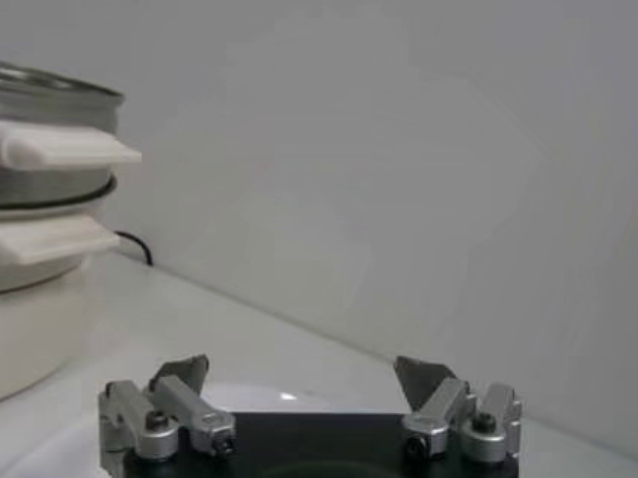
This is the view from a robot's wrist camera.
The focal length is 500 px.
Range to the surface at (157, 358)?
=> Roughly 43.7 cm.
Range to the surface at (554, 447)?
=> Roughly 46.6 cm.
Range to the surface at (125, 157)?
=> Roughly 30.9 cm.
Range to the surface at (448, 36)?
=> Roughly 48.2 cm.
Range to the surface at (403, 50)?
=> Roughly 50.0 cm.
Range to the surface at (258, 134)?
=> Roughly 57.0 cm.
